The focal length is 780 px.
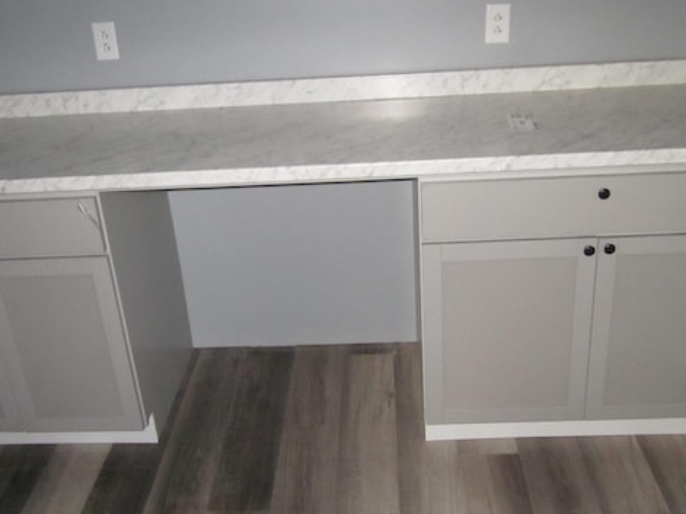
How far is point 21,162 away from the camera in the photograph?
210 centimetres

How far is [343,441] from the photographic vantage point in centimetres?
236

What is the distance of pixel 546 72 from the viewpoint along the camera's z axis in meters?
2.37

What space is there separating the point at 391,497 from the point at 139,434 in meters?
0.80

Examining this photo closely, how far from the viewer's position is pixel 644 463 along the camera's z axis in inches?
86.9

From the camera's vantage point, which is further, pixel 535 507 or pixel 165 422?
pixel 165 422

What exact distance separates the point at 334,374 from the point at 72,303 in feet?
3.00

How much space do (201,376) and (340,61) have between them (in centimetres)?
116

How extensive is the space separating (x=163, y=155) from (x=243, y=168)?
266mm

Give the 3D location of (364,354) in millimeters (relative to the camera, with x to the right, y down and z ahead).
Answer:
(76, 340, 2741)

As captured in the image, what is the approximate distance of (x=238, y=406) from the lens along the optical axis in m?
2.54

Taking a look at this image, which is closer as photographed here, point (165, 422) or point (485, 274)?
point (485, 274)

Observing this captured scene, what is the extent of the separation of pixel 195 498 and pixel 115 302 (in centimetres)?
59

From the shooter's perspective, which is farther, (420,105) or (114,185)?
(420,105)

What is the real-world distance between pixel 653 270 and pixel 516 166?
468mm

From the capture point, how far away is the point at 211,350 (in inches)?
111

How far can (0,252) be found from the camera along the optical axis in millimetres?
2083

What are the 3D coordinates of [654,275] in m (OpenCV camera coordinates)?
(0.81, 0.05, 2.04)

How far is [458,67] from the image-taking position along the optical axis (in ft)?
7.86

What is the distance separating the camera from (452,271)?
6.75ft

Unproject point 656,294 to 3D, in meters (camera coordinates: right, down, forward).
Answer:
(0.82, 0.10, 2.06)
